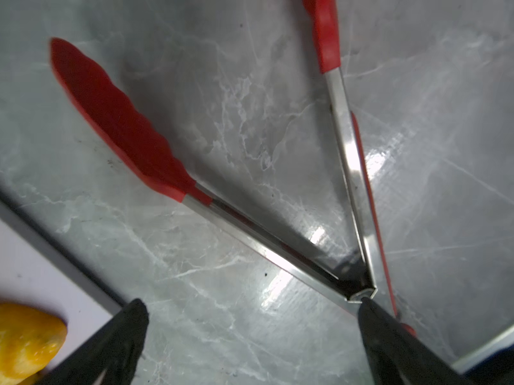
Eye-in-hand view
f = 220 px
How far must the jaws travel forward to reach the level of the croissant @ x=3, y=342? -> 41 millimetres
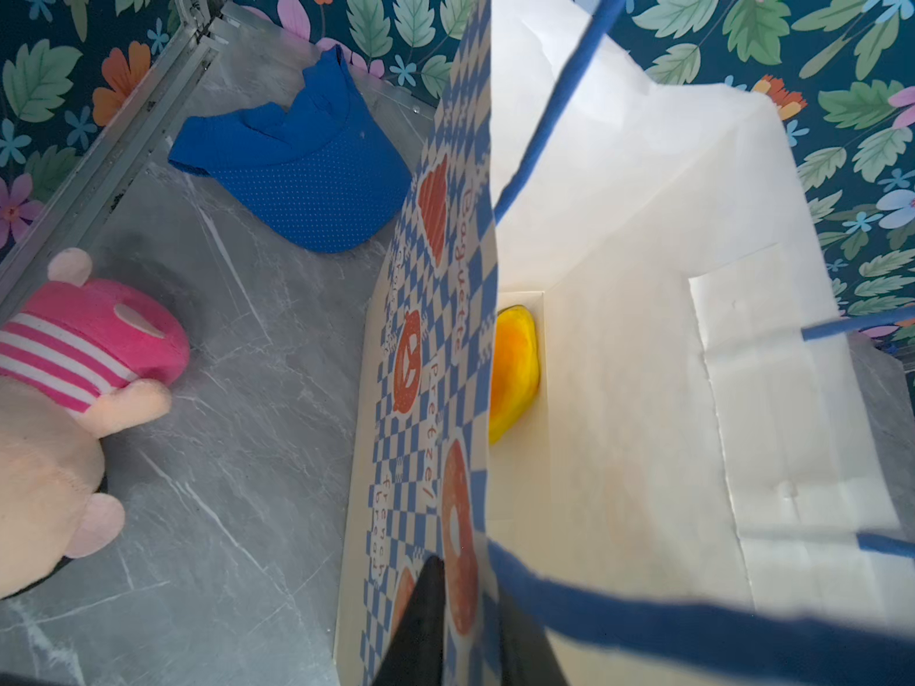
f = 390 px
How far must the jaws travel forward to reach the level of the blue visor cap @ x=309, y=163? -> 325 millimetres
